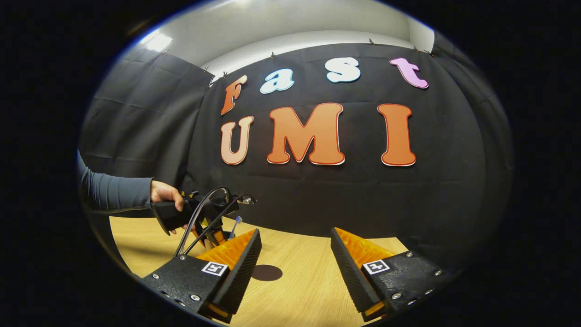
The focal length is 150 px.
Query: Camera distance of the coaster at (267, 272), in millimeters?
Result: Estimated at 306 millimeters.
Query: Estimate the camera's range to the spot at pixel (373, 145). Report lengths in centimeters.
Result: It's 52.4 centimeters away.
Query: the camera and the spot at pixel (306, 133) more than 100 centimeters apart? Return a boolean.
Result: False
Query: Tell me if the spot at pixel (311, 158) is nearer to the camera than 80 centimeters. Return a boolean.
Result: True
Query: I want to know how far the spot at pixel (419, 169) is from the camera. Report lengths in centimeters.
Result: 42.9 centimeters, roughly.
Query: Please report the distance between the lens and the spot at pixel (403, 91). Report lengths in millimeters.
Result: Looks like 456 millimeters.
